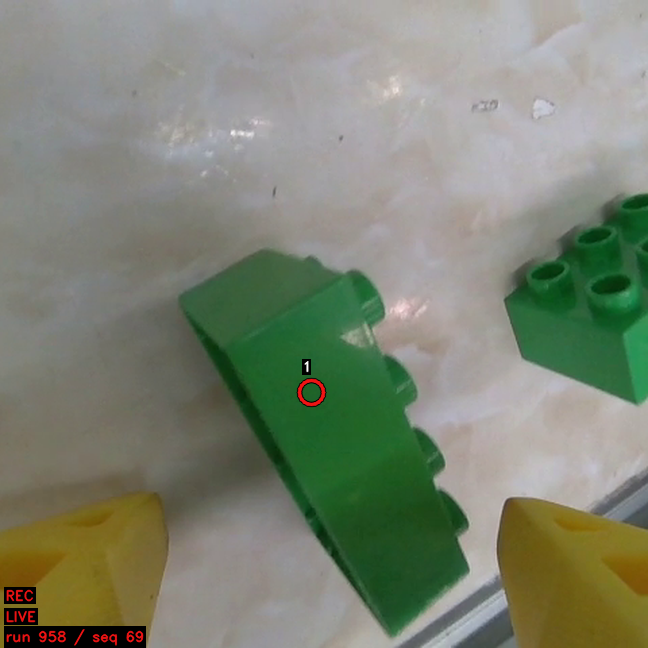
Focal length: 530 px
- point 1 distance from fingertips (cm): 3.4
